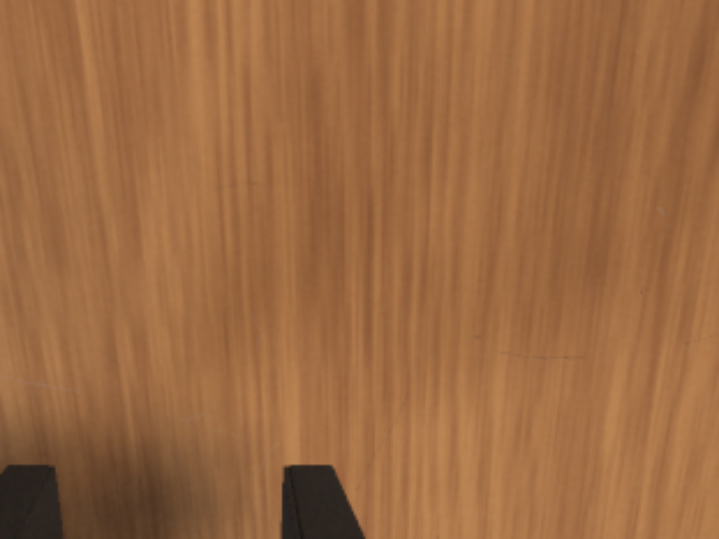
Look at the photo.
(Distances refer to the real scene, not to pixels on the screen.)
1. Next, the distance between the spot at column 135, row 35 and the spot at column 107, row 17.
6 millimetres
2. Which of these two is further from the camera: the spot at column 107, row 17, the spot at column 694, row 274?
The spot at column 694, row 274
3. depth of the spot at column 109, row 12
102 millimetres
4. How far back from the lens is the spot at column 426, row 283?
126 millimetres
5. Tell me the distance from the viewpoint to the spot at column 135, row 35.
104 millimetres
